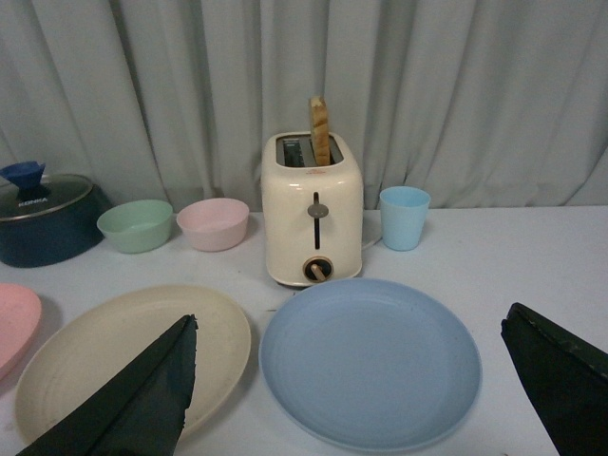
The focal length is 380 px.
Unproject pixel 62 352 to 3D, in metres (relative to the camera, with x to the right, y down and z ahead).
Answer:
(-0.264, 0.131, 0.408)

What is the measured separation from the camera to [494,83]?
586mm

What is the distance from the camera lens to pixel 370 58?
1.792ft

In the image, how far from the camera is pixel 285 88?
1.911ft

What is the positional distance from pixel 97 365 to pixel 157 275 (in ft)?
0.60

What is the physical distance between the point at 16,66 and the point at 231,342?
21.12 inches

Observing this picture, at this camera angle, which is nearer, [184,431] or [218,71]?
[184,431]

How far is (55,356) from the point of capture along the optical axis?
40.2 cm

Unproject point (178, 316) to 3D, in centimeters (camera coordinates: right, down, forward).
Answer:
(-15.6, 10.5, 46.8)

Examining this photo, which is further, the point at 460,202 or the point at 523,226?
the point at 460,202

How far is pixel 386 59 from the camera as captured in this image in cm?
57.4

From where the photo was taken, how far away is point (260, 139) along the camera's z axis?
2.075 ft

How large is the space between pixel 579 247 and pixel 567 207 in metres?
0.15

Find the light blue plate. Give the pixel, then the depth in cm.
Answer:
(370, 370), 39.9 cm

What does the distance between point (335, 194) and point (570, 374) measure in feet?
1.26

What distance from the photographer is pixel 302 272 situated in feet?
1.64

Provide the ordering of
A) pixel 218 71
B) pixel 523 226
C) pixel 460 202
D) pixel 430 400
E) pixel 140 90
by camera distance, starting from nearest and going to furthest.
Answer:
pixel 430 400, pixel 218 71, pixel 140 90, pixel 523 226, pixel 460 202

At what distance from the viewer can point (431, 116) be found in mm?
604
